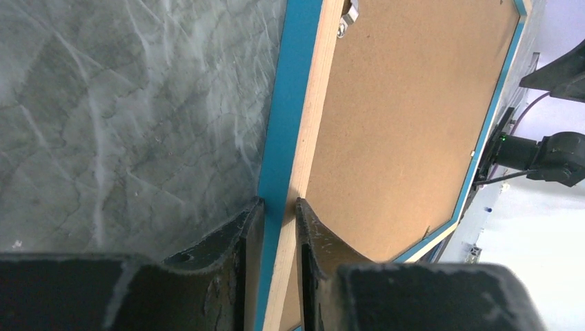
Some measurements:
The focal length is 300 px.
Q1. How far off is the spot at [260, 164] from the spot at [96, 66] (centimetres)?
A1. 8.1cm

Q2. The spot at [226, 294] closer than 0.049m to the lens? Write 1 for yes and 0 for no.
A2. 0

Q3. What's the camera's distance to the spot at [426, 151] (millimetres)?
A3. 296mm

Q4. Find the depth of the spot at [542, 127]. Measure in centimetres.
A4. 79.7cm

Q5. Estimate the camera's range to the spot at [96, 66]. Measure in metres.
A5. 0.088m

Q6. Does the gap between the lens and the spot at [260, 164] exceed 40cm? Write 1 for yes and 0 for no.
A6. 0

